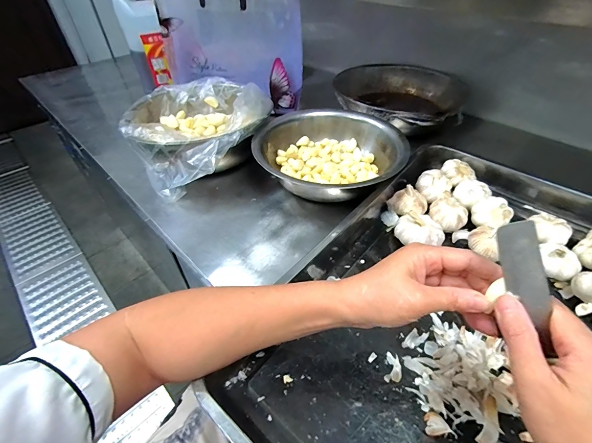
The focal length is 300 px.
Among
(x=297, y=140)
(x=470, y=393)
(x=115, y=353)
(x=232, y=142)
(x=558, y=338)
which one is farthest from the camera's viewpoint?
(x=297, y=140)

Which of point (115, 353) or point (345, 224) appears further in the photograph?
point (345, 224)

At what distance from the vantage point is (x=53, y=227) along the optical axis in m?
1.988

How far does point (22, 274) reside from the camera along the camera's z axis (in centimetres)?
169.2

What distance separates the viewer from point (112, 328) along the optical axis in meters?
0.276

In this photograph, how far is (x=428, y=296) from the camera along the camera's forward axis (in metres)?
0.247

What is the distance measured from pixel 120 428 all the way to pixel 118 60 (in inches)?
59.00

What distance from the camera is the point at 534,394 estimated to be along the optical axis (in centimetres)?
19.4

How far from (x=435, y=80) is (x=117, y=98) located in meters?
1.035

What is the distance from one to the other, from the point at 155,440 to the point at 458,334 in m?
0.551

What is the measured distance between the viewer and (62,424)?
0.210 meters

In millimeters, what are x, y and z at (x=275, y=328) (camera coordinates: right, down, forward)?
(-19, 98, 275)

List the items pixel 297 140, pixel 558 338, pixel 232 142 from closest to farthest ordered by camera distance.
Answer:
pixel 558 338 < pixel 232 142 < pixel 297 140

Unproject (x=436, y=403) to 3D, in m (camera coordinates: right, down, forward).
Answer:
(0.148, 0.192, 0.315)

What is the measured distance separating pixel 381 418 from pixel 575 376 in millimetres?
183

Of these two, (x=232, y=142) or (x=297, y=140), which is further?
(x=297, y=140)

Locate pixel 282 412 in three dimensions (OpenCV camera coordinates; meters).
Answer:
(-0.014, 0.201, 0.314)

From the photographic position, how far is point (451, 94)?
75.1 cm

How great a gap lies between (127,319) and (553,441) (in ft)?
1.095

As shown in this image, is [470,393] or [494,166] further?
[494,166]

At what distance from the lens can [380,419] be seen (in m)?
0.309

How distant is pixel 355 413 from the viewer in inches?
12.35

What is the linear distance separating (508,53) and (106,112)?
126.0 cm
